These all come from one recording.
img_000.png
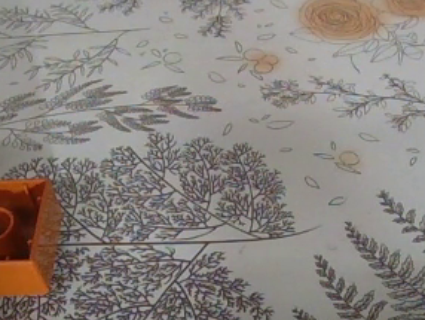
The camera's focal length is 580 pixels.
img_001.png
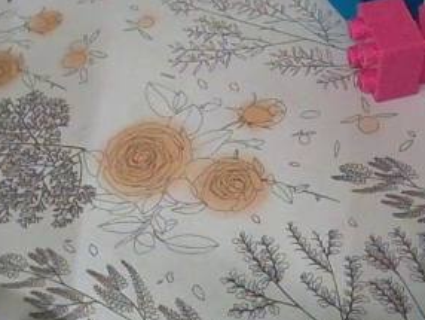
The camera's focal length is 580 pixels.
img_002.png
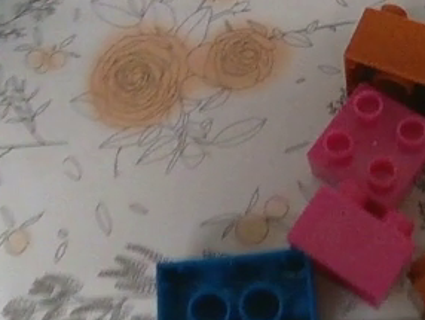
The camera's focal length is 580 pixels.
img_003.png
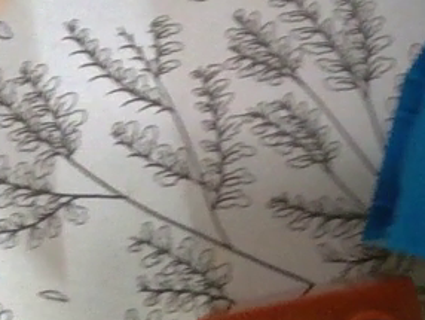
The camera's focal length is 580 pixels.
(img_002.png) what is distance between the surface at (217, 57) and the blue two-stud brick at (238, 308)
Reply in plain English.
The Euclidean distance from the surface at (217, 57) to the blue two-stud brick at (238, 308) measures 99 millimeters.
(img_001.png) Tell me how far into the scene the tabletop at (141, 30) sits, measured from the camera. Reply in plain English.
From where the picture was taken, the tabletop at (141, 30) is about 307 millimeters away.
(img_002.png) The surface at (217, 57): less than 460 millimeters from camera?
yes
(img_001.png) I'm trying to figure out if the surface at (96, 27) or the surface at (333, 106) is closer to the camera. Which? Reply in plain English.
In the depth comparison of the surface at (96, 27) and the surface at (333, 106), the closer one is the surface at (333, 106).
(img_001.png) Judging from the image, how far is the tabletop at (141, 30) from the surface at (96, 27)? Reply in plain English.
The real-world distance between the tabletop at (141, 30) and the surface at (96, 27) is approximately 26 millimeters.
